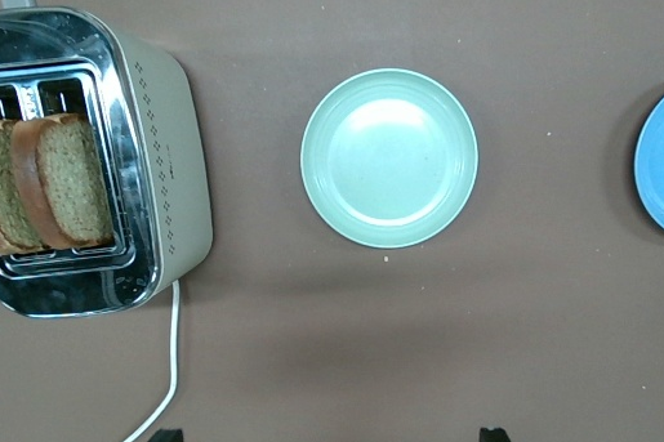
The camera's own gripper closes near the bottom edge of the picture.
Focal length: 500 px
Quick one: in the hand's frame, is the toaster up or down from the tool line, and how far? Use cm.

up: 18.8

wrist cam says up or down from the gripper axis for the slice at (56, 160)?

up

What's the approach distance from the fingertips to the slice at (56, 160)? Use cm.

22.1

